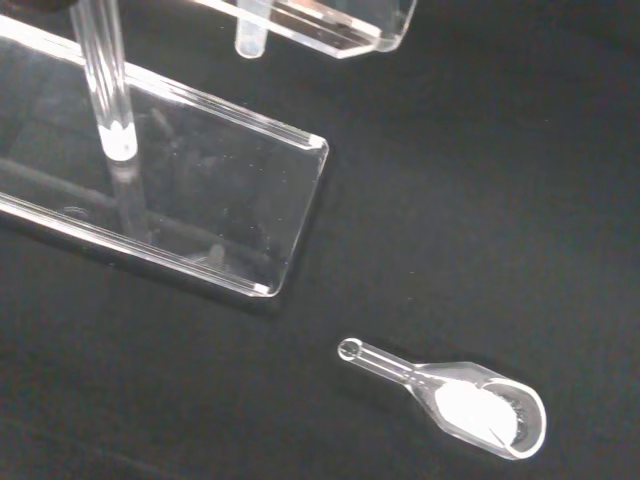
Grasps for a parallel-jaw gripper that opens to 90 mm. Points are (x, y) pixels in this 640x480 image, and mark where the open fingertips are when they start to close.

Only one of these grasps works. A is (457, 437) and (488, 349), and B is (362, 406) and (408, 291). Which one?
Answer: A

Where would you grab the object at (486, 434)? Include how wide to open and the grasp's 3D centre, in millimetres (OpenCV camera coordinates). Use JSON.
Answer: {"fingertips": [[452, 432], [483, 349]], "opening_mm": 45, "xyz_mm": [72, 73, 302]}

